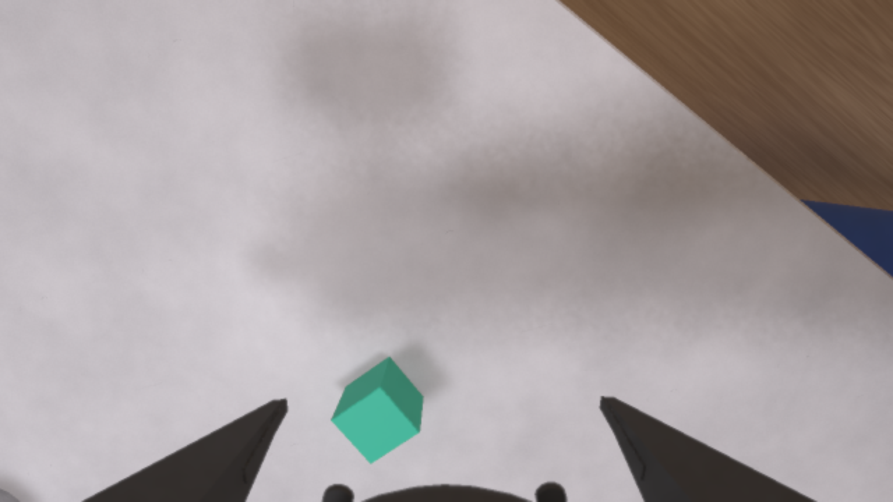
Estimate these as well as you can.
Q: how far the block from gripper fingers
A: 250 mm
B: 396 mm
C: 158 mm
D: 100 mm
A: D
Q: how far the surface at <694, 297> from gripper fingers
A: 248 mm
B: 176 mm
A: B
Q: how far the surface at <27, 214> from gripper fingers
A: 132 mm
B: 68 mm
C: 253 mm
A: C
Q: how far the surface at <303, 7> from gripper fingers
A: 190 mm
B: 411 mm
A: A
